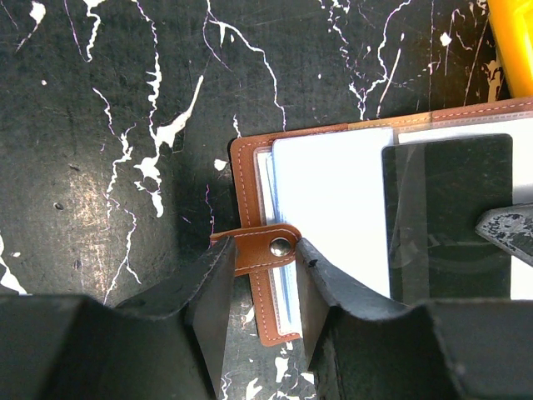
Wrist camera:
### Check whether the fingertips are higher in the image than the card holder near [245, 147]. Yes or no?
No.

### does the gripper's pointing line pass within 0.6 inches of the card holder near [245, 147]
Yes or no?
No.

